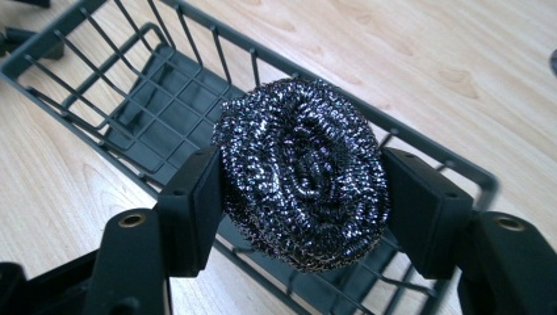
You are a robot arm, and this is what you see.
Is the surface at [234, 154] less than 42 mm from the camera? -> No
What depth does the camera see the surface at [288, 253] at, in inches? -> Roughly 3.2 in from the viewpoint.
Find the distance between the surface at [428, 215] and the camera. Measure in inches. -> Depth: 2.8 in.
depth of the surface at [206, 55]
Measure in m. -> Around 0.268 m.
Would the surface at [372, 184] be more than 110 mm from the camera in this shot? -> No
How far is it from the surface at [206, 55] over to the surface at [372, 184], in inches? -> roughly 9.0 in
